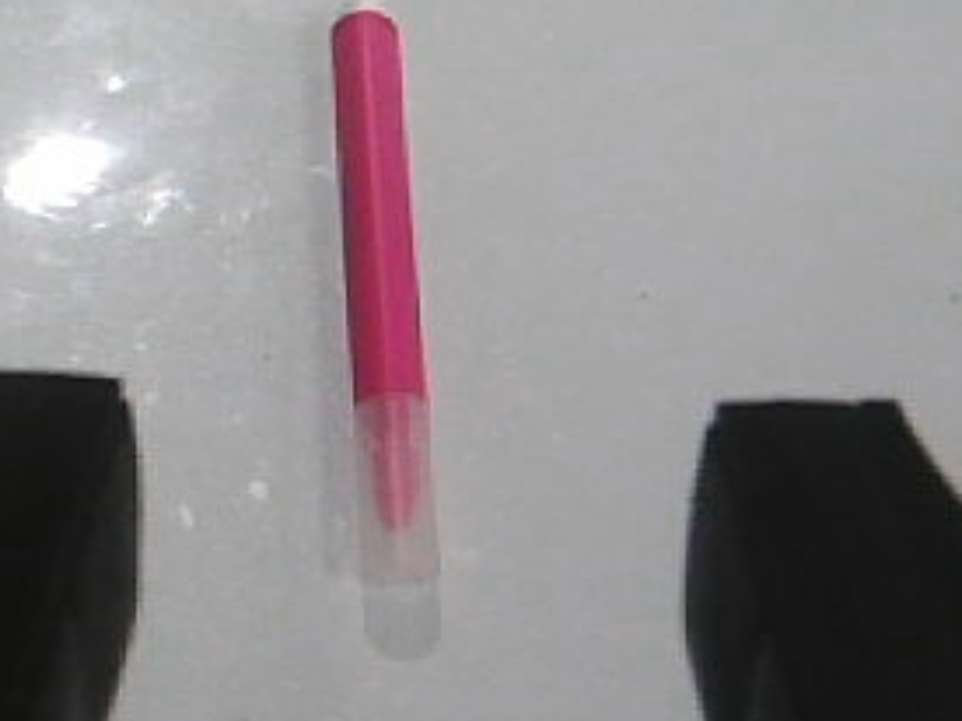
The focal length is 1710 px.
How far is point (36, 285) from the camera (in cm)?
36.2
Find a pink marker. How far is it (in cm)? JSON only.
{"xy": [365, 43], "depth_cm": 38.6}
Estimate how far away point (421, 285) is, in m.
0.374
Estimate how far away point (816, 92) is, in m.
0.413
